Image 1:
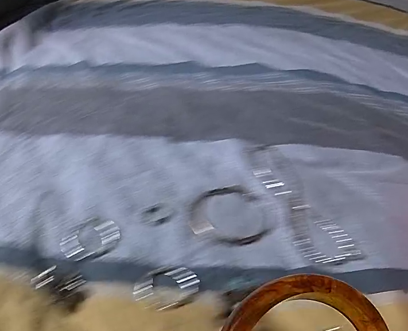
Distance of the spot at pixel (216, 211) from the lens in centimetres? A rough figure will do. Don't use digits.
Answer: thirty-two centimetres
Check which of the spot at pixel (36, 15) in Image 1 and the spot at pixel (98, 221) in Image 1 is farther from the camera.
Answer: the spot at pixel (36, 15) in Image 1
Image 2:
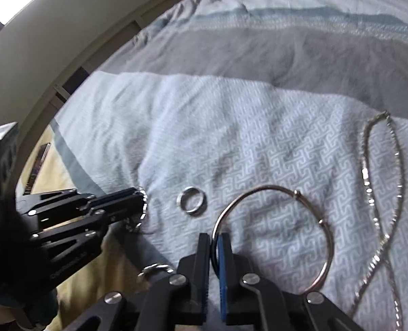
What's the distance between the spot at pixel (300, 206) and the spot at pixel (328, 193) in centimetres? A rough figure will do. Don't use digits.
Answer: two centimetres
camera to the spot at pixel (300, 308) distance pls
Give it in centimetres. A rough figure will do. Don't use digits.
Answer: six centimetres
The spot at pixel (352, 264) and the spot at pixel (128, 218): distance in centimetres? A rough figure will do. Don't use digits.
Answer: seventeen centimetres
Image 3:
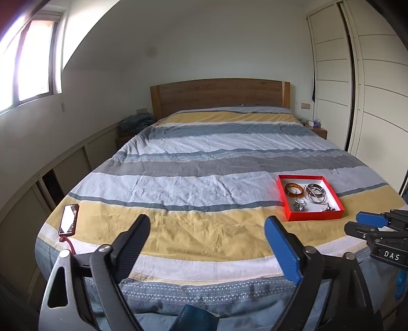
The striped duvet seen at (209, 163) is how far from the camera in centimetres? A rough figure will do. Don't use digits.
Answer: seventy-four centimetres
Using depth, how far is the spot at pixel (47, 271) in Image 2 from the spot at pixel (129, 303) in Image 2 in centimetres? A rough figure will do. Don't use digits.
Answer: eight centimetres
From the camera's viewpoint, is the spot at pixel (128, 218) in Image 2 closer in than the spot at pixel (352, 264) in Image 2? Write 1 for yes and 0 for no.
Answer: 0
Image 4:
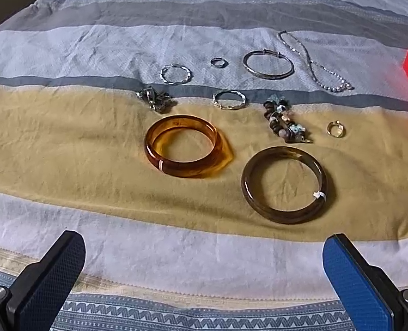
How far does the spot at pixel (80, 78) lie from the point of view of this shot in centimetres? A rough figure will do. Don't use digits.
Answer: thirty-five centimetres
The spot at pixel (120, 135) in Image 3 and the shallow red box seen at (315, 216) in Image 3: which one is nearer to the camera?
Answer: the shallow red box seen at (315, 216) in Image 3
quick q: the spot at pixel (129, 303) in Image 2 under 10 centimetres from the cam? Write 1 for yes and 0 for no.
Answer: 1
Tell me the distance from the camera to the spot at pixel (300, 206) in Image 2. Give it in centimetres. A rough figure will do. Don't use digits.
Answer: eleven centimetres
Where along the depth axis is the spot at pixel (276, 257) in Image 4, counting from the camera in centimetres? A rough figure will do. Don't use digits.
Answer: twenty centimetres
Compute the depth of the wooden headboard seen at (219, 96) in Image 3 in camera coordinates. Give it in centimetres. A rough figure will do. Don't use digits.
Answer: one hundred eighty-one centimetres
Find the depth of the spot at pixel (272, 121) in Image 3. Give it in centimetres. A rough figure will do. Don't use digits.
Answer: one hundred forty-seven centimetres
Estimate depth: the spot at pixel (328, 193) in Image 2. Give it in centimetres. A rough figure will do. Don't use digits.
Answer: eleven centimetres
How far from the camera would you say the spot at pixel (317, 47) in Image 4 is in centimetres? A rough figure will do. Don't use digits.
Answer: forty centimetres
